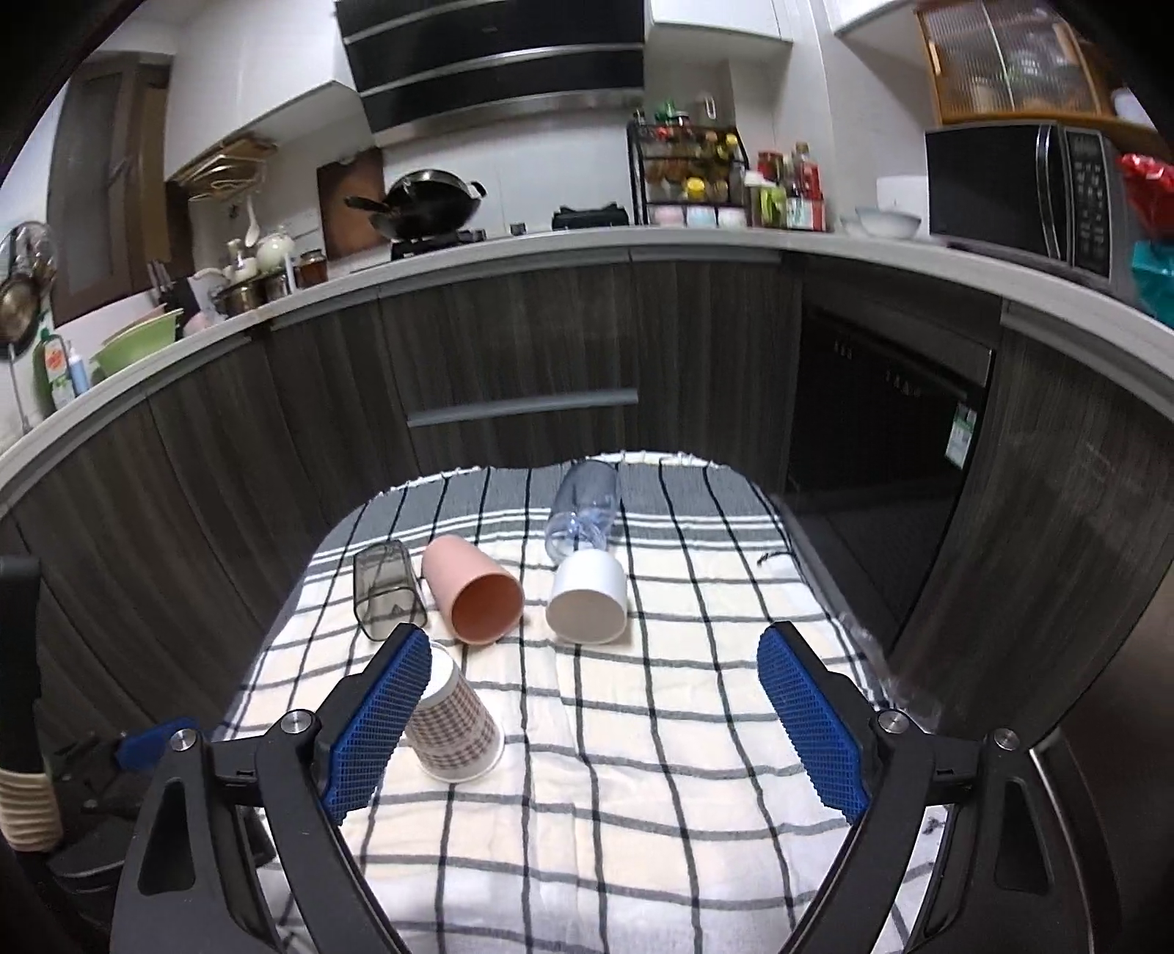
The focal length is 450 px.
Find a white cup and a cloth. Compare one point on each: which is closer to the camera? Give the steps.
White cup: pixel (588, 597), depth ≈ 35.5 cm
Cloth: pixel (650, 809), depth ≈ 25.0 cm
Depths: 25.0 < 35.5
Closer: cloth
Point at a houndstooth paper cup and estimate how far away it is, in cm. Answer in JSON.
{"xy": [458, 740], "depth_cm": 25.9}
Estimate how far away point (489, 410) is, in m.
1.08
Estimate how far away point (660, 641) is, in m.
0.38
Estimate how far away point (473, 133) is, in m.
1.09
